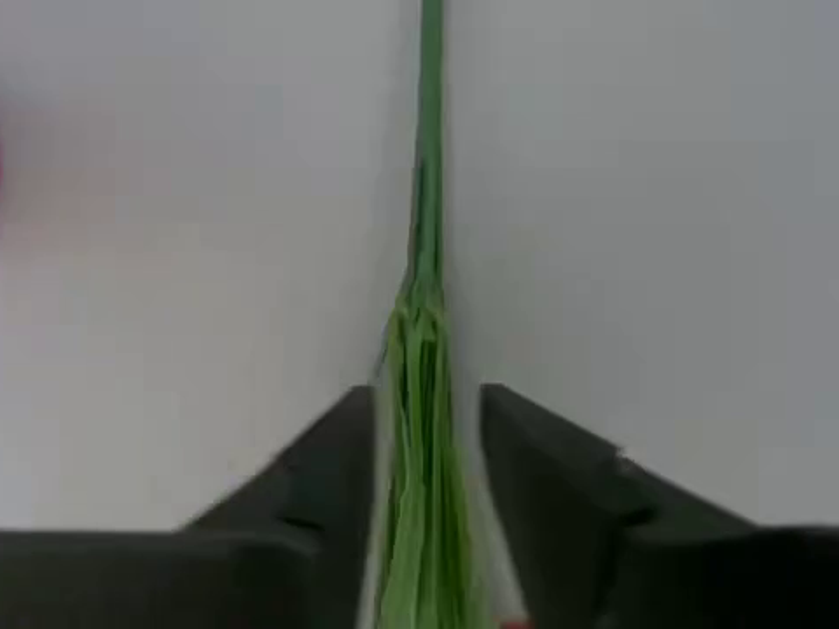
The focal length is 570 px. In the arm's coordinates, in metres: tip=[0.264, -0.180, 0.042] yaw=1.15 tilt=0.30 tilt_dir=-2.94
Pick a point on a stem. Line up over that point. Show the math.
Stem: at (418, 411)
Going straight down, the gripper lands at: (439, 373)
Gap right in the image ≈ -0.005 m
Gap up in the image ≈ -0.010 m
Image right, in the arm's axes = (cos(yaw), sin(yaw)) = (cos(1.15), sin(1.15)) = (0.408, 0.913)
Image up, in the arm's axes = (-sin(yaw), cos(yaw)) = (-0.913, 0.408)
Move = gap right * image right + gap up * image up = -0.005 * (0.408, 0.913) + (-0.010) * (-0.913, 0.408) = (0.007, -0.009) m
Target = tip + move = (0.264, -0.180) + (0.007, -0.009) = (0.271, -0.189) m
Length of the move = sqrt(0.007^2 + (-0.009)^2) = 0.011 m
Lined up before the move (within 0.02 m)? 0.011 < 0.02, so yes
